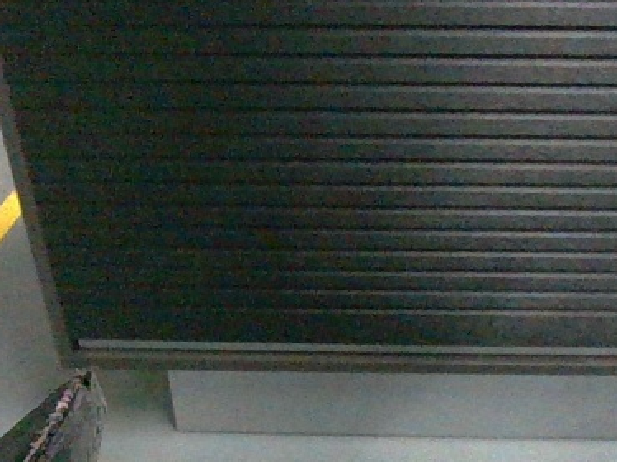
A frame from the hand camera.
(1) Does the point at (398,172) lie farther from the camera than the point at (386,340)? Answer yes or no.
Solution: No
